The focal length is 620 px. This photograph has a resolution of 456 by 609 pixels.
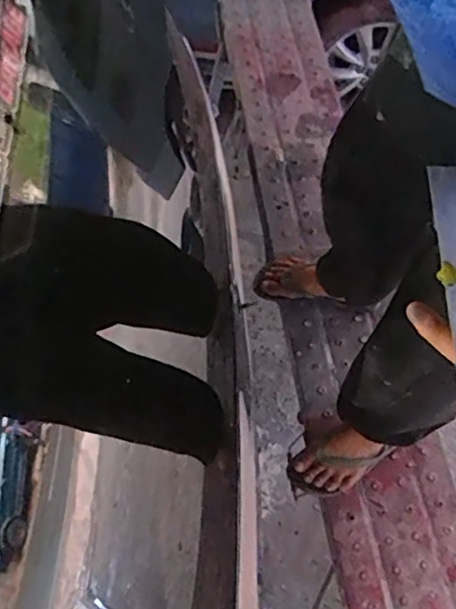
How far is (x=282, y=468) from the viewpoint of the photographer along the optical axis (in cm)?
206.3

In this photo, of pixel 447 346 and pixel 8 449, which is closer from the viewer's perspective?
pixel 447 346

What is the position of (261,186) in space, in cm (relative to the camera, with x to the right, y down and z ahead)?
(8.1, -27.0, 147.3)

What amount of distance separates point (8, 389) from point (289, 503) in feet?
4.141

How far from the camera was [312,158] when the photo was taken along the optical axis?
1517 millimetres

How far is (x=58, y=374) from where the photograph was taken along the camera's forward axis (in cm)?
105.1

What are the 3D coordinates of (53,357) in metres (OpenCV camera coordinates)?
(-0.292, 0.092, 1.056)

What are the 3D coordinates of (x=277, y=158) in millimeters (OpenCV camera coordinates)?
(120, -341, 1511)

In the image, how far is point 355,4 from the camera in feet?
7.860

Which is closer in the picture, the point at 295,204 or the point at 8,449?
the point at 8,449

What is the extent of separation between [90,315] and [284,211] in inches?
21.58

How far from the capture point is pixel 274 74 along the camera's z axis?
1670 millimetres

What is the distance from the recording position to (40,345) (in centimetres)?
105.1

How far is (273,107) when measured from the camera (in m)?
1.606

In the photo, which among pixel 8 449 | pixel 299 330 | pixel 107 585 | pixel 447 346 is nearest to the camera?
pixel 447 346

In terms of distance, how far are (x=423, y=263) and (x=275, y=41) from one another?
123.9 cm

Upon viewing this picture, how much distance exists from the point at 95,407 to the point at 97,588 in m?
0.287

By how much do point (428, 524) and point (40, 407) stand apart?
2.316 ft

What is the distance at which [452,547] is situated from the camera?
104.5 centimetres

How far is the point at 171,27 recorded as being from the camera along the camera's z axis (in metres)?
1.376

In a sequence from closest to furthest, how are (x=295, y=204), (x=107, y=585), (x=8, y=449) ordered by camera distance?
(x=107, y=585) < (x=8, y=449) < (x=295, y=204)

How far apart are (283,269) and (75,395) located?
0.513m
